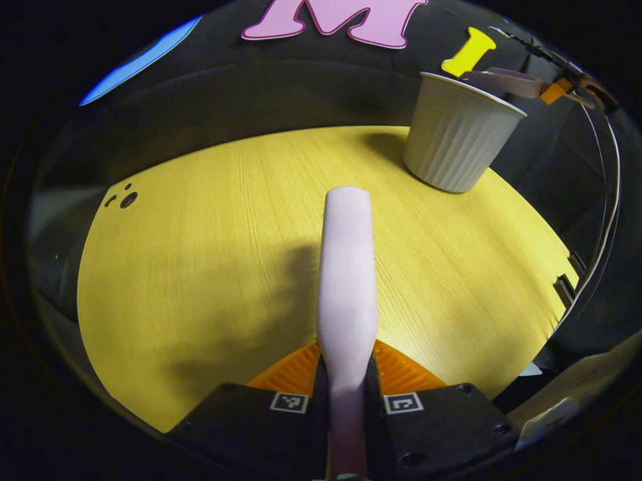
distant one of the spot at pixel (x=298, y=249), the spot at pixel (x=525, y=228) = The spot at pixel (x=525, y=228)
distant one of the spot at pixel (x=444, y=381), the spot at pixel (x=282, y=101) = The spot at pixel (x=282, y=101)
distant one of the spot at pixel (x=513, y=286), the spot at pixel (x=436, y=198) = The spot at pixel (x=436, y=198)
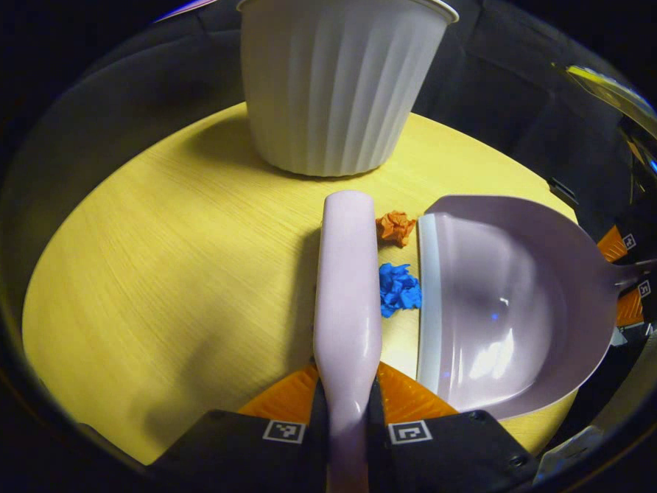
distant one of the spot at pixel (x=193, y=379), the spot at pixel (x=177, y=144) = The spot at pixel (x=177, y=144)
